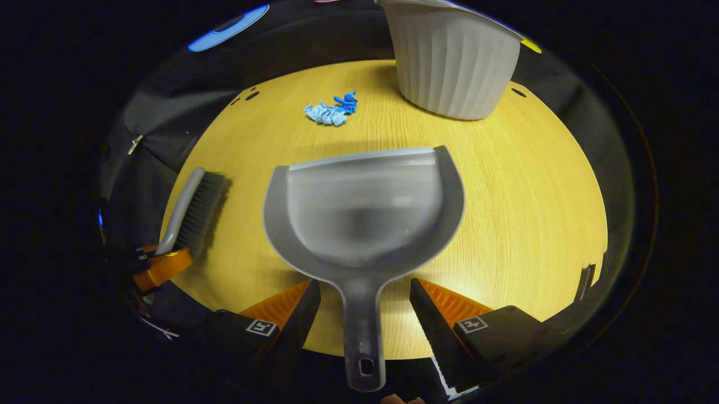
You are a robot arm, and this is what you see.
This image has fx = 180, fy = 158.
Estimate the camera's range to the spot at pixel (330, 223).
Approximately 18.7 centimetres

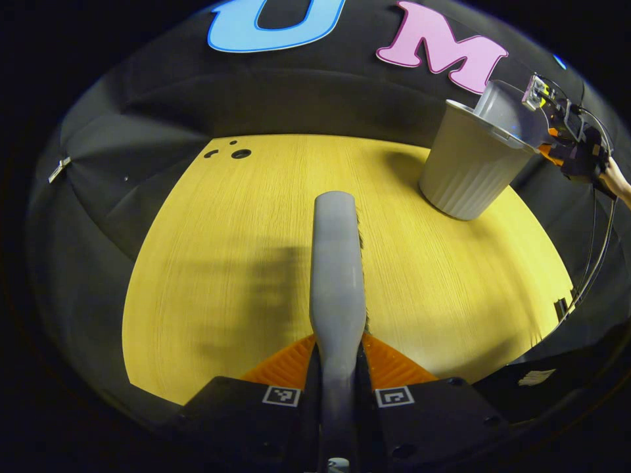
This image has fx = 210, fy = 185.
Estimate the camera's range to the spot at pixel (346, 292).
Approximately 11.9 centimetres

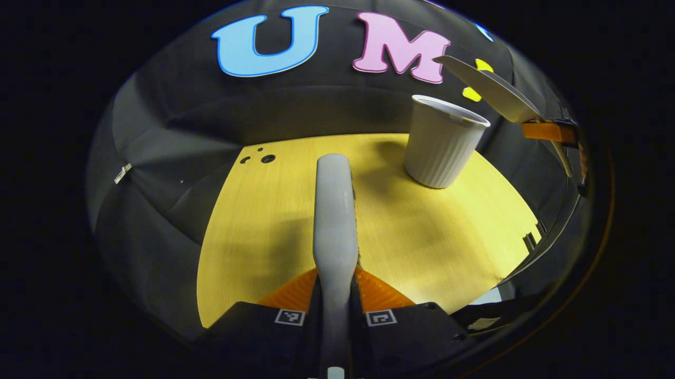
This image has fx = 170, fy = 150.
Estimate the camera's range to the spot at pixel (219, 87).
Approximately 32.9 centimetres

